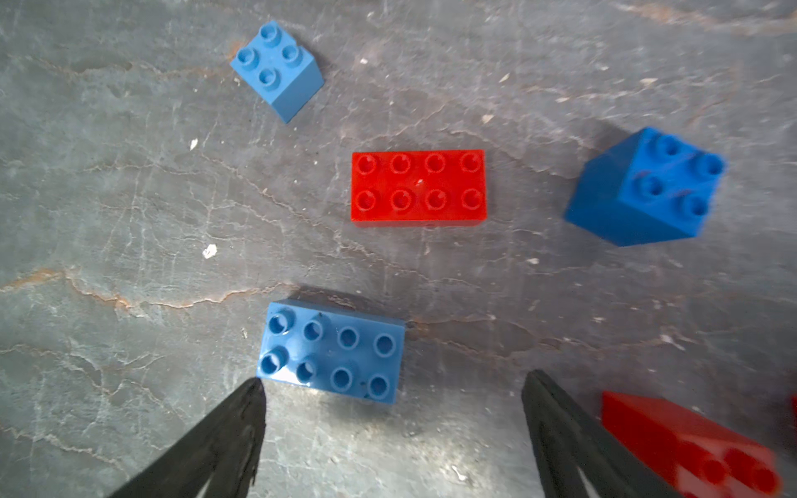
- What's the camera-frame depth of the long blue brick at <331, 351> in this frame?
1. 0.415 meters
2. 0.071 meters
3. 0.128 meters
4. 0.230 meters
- 3. 0.128 meters
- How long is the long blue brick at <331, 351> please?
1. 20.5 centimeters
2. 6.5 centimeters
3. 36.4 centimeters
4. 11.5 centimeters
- 2. 6.5 centimeters
